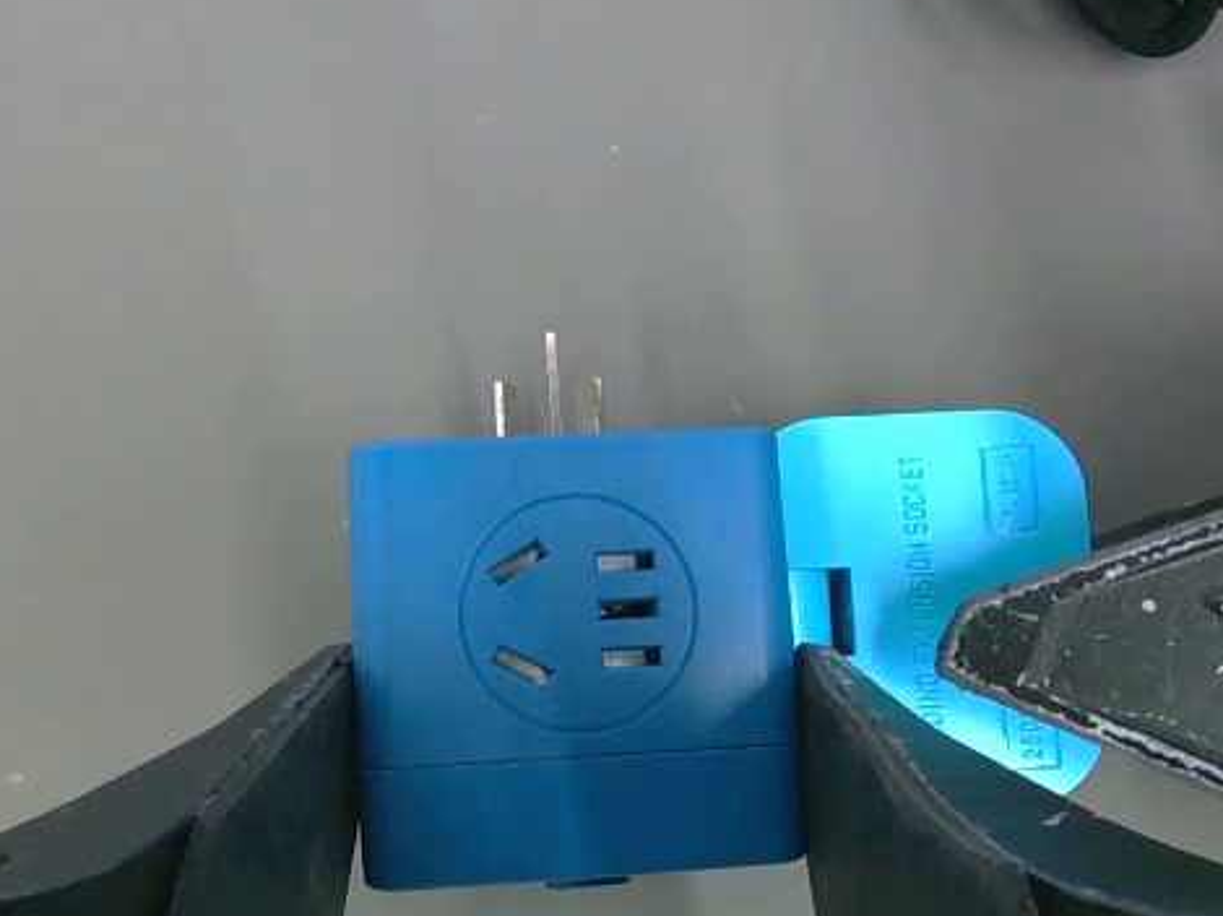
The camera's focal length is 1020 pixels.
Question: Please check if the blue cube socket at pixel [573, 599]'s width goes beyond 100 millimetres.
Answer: no

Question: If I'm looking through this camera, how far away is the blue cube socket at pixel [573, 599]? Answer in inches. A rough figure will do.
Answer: Its depth is about 5 inches.

